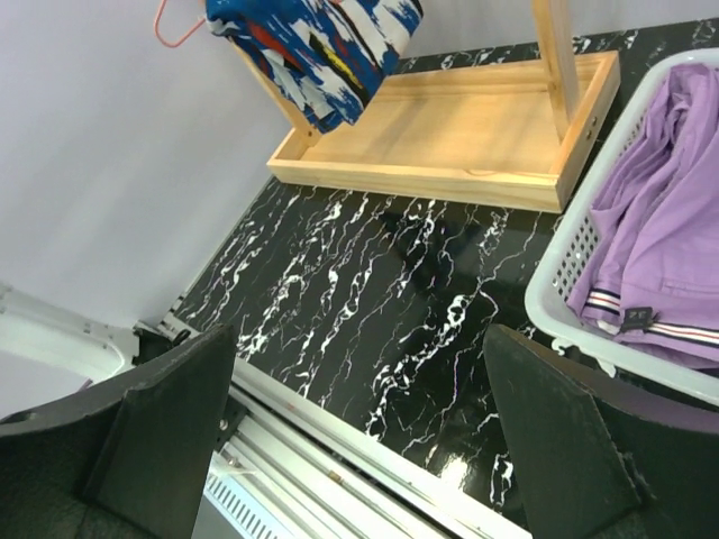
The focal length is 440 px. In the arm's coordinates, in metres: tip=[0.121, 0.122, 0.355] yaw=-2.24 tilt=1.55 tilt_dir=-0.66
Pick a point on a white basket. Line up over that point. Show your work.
White basket: pixel (573, 244)
Spot straight below the gripper: (547, 508)
Offset right in the picture: about 0.092 m
Offset up in the picture: about 0.199 m
Picture right, in the arm's axes = (cos(yaw), sin(yaw)) = (cos(-2.24), sin(-2.24)) = (-0.620, -0.784)
Picture up, in the arm's axes = (-sin(yaw), cos(yaw)) = (0.784, -0.620)
Move = offset right * picture right + offset up * picture up = 0.092 * (-0.620, -0.784) + 0.199 * (0.784, -0.620) = (0.099, -0.196) m
New position = tip + move = (0.121, 0.122) + (0.099, -0.196) = (0.220, -0.074) m
Distance to move = sqrt(0.099^2 + (-0.196)^2) = 0.220 m
Lined up already (within 0.02 m)? 0.220 >= 0.02, so no
